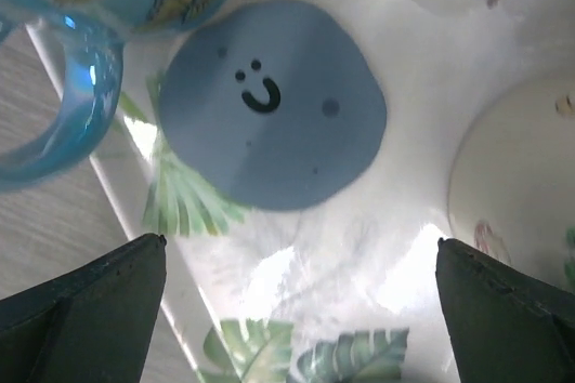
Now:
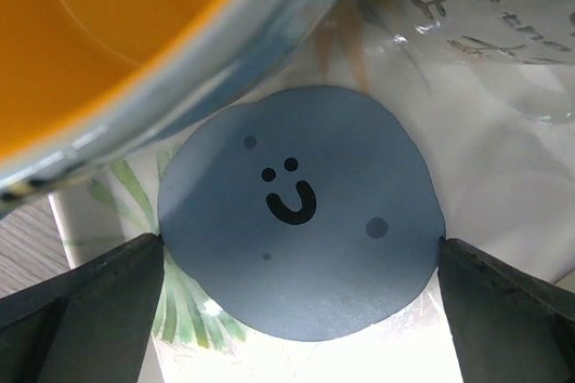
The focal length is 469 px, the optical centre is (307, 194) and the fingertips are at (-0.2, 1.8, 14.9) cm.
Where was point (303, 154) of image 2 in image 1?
[264, 55]
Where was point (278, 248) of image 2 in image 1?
[257, 135]
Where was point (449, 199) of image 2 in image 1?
[380, 72]
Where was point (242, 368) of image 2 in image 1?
[247, 248]
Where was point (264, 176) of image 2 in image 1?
[237, 78]
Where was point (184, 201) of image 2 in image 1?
[178, 107]
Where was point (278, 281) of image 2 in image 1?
[262, 163]
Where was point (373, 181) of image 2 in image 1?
[318, 68]
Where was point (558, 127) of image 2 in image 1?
out of view
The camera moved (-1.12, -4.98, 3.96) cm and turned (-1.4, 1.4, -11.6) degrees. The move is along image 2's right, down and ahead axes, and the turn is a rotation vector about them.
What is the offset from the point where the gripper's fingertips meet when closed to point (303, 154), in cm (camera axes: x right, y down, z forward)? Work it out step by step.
In image 1: (264, 55)
Lens distortion: small
Corrected for the turn = (264, 55) rotated by (1.4, -1.4, 11.6) degrees = (282, 35)
Disparity in y = 35 - 154 = -119 px
Pixels from centre = 35 - 194 = -159 px
Depth = (focal length * move down - pixels from centre * move ahead) / disparity = (469 * (-4.98) - (-159) * 3.96) / (-119) = (-2335.62 - (-629.64)) / (-119) = -1705.98 / (-119) = 14.3 cm
Right of the camera = (x - centre x) * depth / focal length = (303 - 307) * 14.3 / 469 = -0.1 cm
Down from the camera = (y - centre y) * depth / focal length = (154 - 194) * 14.3 / 469 = -1.2 cm
From the fingertips = (right, down, depth) - fingertips = (-0.1, -1.2, 14.3) - (-0.2, 1.8, 14.9) = (0.1, -3.0, -0.6) cm
Between the fingers? no
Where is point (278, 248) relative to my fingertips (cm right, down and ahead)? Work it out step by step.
In image 1: (257, 135)
Lens distortion: small
Corrected for the turn = (257, 135) rotated by (1.4, -1.4, 11.6) degrees = (259, 113)
Disparity in y = 113 - 248 = -135 px
Pixels from centre = 113 - 194 = -81 px
Depth = (focal length * move down - pixels from centre * move ahead) / disparity = (469 * (-4.98) - (-81) * 3.96) / (-135) = (-2335.62 - (-320.76)) / (-135) = -2014.86 / (-135) = 14.9 cm
Right of the camera = (x - centre x) * depth / focal length = (278 - 307) * 14.9 / 469 = -0.9 cm
Down from the camera = (y - centre y) * depth / focal length = (248 - 194) * 14.9 / 469 = 1.7 cm
From the fingertips = (right, down, depth) - fingertips = (-0.9, 1.7, 14.9) - (-0.2, 1.8, 14.9) = (-0.7, -0.1, 0.0) cm
Between the fingers? yes
